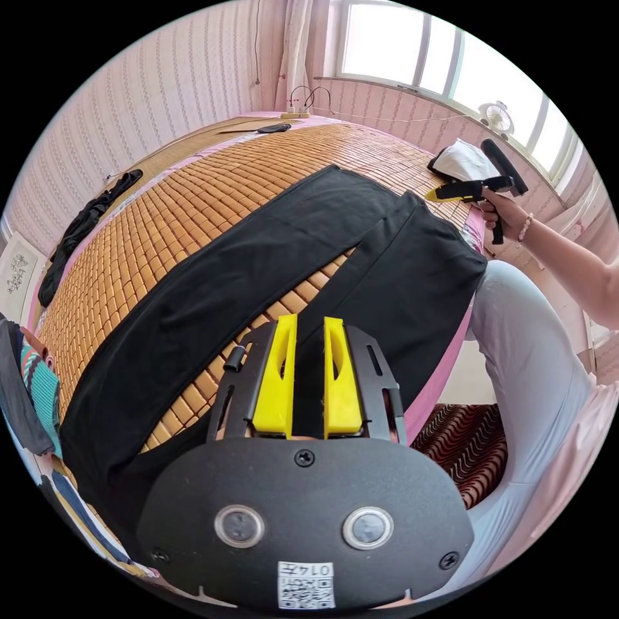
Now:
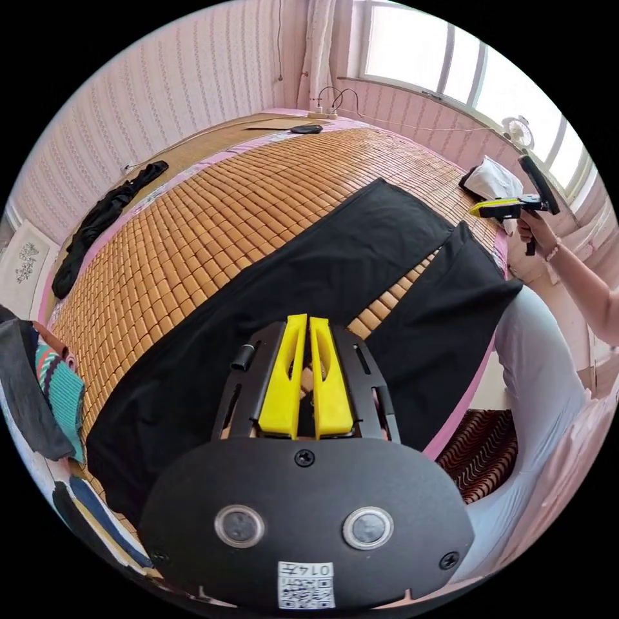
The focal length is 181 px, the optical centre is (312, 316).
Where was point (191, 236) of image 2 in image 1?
[145, 239]
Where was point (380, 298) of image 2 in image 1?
[309, 278]
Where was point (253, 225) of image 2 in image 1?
[197, 221]
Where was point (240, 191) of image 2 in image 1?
[193, 191]
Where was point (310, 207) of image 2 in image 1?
[253, 197]
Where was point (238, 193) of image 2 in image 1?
[191, 193]
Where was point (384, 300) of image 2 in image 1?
[313, 280]
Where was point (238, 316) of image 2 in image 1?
[167, 306]
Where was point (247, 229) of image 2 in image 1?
[192, 225]
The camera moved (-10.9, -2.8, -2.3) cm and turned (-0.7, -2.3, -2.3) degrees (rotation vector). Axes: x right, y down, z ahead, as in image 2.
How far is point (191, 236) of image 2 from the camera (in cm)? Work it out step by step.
Same point in image 1: (145, 239)
Lens distortion: too large to triangulate
Estimated depth ≈ 34.9 cm
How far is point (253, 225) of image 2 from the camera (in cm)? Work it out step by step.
Same point in image 1: (197, 221)
Lens distortion: too large to triangulate
Estimated depth ≈ 36.0 cm
